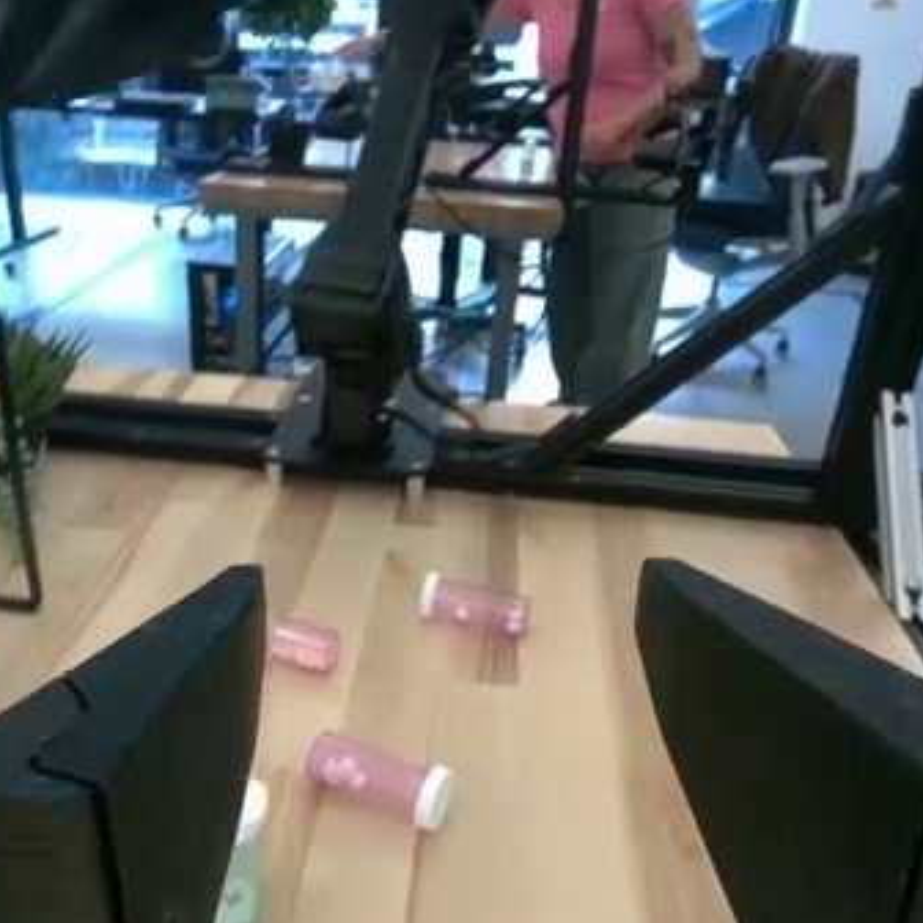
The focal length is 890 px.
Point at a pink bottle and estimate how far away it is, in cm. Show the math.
Position in the image: (405, 787)
Edges: (309, 757), (447, 803)
Span in the image = sqrt((447 - 309)^2 + (803 - 757)^2) = 145 px
Real span: about 6.6 cm
Depth = focal length * real span / span in the image = 890 * 6.6 / 145 = 40.5 cm
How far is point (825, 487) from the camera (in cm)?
64.4
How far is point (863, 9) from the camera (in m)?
4.02
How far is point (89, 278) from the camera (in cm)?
393.4
